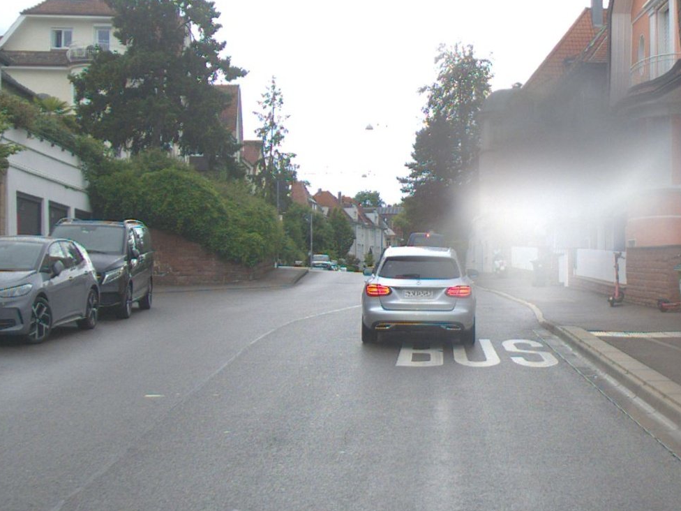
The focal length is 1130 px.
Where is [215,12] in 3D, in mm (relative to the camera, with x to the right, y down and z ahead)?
(-5104, -9610, 47347)

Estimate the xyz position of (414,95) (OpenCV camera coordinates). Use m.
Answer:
(4.63, -9.45, 70.04)

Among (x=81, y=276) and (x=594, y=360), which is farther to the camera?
(x=81, y=276)

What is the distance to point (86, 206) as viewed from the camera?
3888 cm

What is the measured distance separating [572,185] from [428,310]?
2869cm

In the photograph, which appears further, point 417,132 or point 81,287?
point 417,132

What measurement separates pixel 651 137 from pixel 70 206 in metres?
18.4

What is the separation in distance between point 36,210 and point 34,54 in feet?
117

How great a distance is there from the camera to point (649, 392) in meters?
11.1

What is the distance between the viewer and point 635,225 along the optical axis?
1239 inches

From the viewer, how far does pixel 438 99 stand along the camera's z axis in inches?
2747

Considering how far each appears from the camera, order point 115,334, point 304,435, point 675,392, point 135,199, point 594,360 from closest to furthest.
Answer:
point 304,435
point 675,392
point 594,360
point 115,334
point 135,199

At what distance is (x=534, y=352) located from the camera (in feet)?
52.8

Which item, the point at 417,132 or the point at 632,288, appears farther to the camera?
the point at 417,132

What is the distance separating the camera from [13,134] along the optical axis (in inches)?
1247

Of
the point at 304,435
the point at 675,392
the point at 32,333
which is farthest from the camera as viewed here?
the point at 32,333

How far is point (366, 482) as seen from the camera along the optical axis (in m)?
7.49

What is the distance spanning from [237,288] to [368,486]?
2827cm

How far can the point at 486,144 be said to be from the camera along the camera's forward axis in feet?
201

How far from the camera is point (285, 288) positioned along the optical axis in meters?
35.5

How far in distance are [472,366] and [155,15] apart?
34.6 meters

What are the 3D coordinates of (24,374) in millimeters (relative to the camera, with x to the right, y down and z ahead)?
(-3671, 1326, 13607)

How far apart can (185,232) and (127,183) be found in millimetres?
2524
